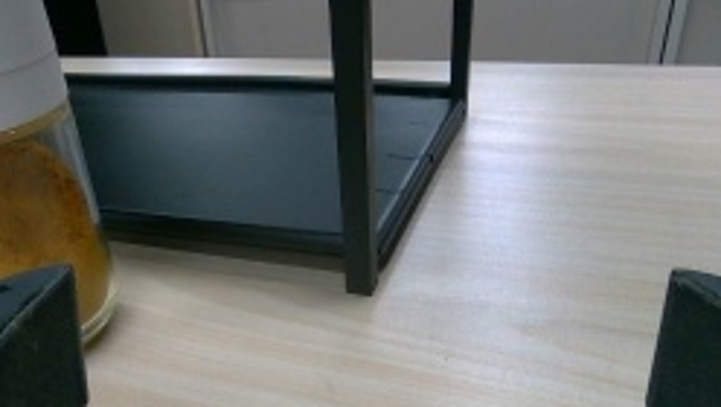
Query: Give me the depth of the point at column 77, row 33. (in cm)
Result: Depth: 144.1 centimeters.
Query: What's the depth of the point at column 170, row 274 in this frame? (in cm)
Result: The point at column 170, row 274 sits about 29.3 centimeters away.
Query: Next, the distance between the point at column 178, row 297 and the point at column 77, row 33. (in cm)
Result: Looks like 137.3 centimeters.
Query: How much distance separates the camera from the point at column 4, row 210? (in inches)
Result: Depth: 8.3 inches.
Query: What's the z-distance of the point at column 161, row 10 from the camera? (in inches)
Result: Around 71.0 inches.
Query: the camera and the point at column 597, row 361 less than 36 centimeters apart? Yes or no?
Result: Yes
